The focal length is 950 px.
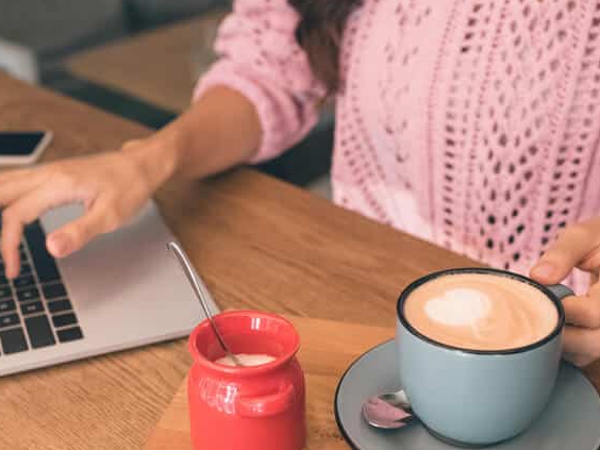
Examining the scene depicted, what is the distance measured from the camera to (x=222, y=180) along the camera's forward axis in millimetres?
1072

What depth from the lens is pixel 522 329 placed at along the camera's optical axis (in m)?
0.59

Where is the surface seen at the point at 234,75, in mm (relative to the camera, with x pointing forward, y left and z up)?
(1147, 79, 181)

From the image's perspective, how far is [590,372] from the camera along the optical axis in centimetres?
73

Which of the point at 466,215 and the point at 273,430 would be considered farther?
the point at 466,215

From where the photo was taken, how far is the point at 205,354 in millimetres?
621

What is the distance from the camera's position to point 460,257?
0.89m

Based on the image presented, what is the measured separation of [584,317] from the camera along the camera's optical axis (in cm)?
67

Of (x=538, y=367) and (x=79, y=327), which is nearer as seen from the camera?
(x=538, y=367)

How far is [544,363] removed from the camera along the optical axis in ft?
1.88

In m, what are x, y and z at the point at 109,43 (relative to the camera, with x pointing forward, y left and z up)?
(3.53, 0.72, 0.68)

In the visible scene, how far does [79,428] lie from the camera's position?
689 mm

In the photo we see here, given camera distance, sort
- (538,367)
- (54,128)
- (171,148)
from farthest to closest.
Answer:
(54,128)
(171,148)
(538,367)

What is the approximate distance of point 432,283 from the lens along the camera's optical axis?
2.07 feet

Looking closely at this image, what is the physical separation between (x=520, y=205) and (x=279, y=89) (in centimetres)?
32

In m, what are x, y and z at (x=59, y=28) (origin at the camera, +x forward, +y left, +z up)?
(3.36, 0.86, 0.70)

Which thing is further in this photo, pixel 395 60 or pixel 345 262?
pixel 395 60

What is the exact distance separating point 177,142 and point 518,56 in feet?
1.20

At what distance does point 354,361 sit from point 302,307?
0.42ft

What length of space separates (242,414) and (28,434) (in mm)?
191

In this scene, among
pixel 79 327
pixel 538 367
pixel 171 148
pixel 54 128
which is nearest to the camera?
pixel 538 367

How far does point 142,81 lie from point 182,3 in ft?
4.75

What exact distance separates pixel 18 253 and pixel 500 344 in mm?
476
